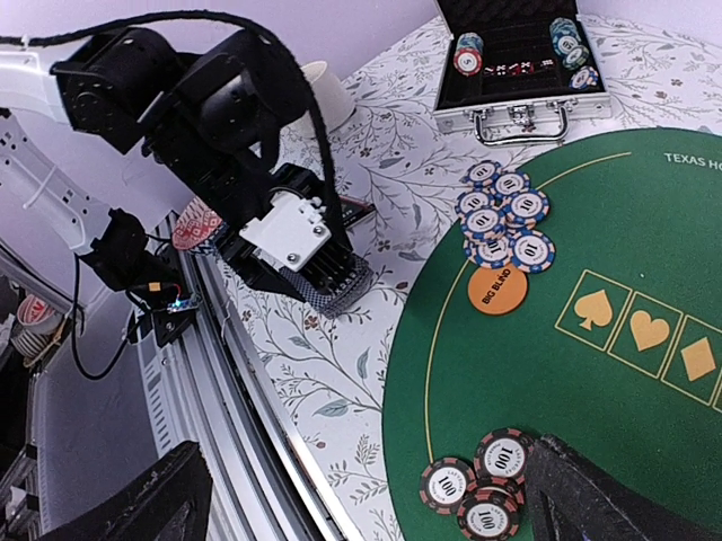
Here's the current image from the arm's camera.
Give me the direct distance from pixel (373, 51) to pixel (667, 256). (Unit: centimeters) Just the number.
67.9
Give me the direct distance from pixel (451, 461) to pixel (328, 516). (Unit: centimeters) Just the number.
10.8
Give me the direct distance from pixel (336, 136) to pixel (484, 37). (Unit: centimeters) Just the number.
26.8
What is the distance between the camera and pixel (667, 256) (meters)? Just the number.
0.236
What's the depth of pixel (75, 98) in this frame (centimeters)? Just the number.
19.5
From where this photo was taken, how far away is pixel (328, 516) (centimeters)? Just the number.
25.4
